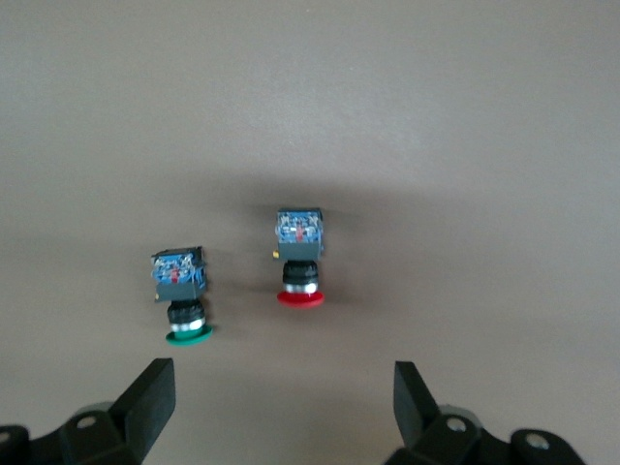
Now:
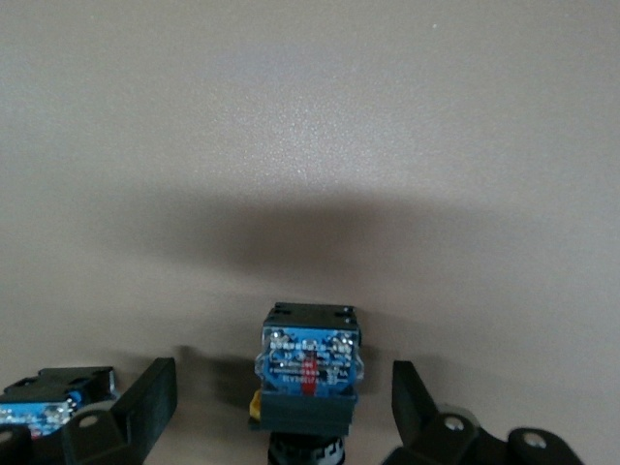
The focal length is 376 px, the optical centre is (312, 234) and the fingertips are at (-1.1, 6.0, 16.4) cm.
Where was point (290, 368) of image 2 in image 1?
[290, 230]
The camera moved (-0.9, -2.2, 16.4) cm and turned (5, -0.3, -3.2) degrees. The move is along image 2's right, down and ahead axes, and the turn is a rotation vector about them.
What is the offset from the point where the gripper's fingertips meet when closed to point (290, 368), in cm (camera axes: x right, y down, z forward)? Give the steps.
Match in image 1: (290, 230)
Lens distortion: small
Corrected for the turn = (290, 230) rotated by (-5, 0.3, 3.2) degrees = (291, 262)
Parallax in y = 262 - 368 = -106 px
Pixels from centre = 262 - 234 = 28 px
Depth = (focal length · move down - pixels from centre · move ahead) / parallax = (376 · (-2.2) - 28 · 16.4) / (-106) = (-827.2 - 459.2) / (-106) = -1286.4 / (-106) = 12.1 cm
Right of the camera = (x - centre x) · depth / focal length = (290 - 312) · 12.1 / 376 = -0.7 cm
Down from the camera = (y - centre y) · depth / focal length = (368 - 234) · 12.1 / 376 = 4.3 cm
Offset = (right, down, depth) - fingertips = (-0.7, 4.3, 12.1) - (-1.1, 6.0, 16.4) = (0.4, -1.7, -4.3) cm
Between the fingers? no
